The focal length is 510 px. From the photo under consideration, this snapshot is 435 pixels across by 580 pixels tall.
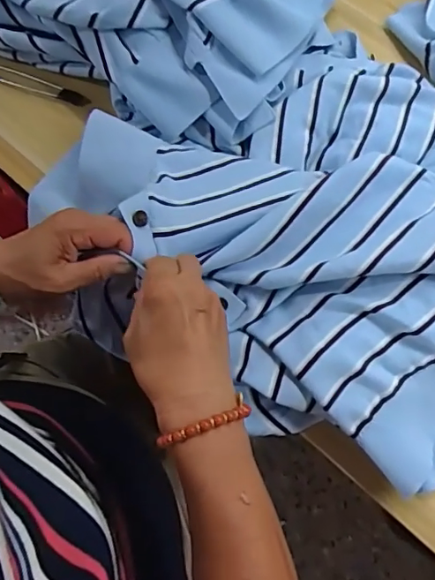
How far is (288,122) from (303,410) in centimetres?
27.2

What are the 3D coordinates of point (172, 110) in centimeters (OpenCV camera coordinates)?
(-4.5, -18.0, 50.9)

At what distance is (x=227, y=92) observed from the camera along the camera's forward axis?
493mm

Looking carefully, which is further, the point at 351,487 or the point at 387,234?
the point at 351,487

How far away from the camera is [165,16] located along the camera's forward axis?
48.1 cm

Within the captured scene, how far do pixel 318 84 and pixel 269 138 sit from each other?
77 millimetres

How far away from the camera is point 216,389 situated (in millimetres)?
343

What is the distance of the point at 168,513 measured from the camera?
0.518 metres

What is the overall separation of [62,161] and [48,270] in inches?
6.74

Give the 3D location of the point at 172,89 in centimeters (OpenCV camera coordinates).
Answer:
(-4.4, -19.7, 49.6)

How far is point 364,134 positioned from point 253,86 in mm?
121

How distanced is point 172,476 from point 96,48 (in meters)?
0.432

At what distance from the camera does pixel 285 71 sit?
50.6 cm

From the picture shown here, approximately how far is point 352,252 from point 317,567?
863 mm

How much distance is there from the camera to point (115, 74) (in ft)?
1.648

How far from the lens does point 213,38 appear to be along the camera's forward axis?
480 mm

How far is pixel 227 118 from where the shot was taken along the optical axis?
501mm

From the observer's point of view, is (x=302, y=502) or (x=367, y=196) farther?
(x=302, y=502)

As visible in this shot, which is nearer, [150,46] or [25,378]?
[150,46]

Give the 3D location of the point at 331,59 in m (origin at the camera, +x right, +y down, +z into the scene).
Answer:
(0.122, -0.247, 0.530)

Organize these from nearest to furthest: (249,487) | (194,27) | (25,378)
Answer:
1. (249,487)
2. (194,27)
3. (25,378)

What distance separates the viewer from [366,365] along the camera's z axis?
16.37 inches

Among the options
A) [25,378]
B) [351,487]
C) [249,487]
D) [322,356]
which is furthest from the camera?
[351,487]
